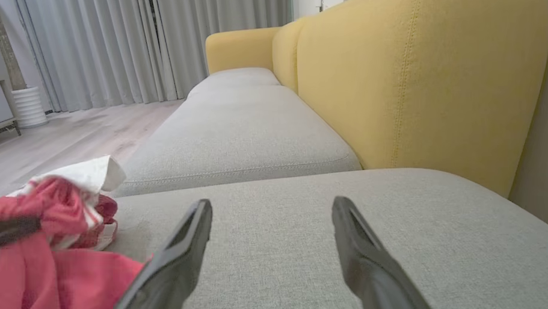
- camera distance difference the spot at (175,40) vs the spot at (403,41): 9.6 ft
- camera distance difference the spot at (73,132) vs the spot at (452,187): 6.9 ft
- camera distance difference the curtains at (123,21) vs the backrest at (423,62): 9.2 ft
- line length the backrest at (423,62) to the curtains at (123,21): 12.0 ft
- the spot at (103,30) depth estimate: 11.0 ft
